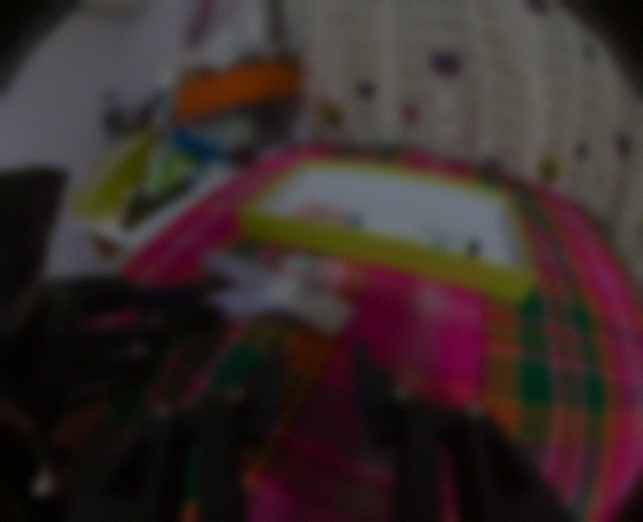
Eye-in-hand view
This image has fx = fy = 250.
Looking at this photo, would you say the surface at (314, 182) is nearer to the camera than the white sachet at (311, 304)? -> No
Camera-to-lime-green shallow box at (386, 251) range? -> 19.0 cm
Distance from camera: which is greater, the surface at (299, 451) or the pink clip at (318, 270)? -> The pink clip at (318, 270)
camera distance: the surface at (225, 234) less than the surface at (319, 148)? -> Yes
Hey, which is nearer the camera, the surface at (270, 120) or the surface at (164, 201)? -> The surface at (164, 201)
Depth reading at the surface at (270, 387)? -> 8.6 cm
